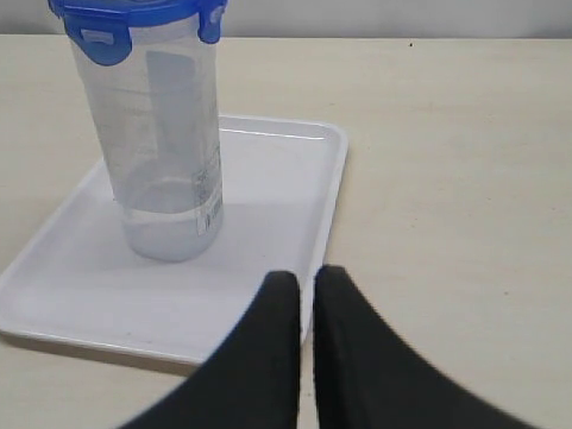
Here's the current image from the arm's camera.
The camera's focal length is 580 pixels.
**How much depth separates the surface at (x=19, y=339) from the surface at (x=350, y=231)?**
7.3 cm

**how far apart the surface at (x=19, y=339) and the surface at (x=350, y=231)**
22.1 cm

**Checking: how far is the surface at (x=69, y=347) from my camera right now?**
34.2 cm

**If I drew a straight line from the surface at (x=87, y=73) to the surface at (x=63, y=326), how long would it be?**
15.1 cm

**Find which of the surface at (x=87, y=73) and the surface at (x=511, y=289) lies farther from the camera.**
The surface at (x=511, y=289)

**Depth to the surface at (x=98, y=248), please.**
40.4 cm

